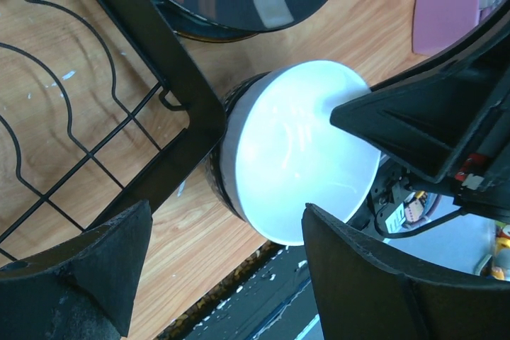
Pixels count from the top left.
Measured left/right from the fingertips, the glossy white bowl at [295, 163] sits 5 cm to the right.
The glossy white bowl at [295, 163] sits 20 cm from the camera.
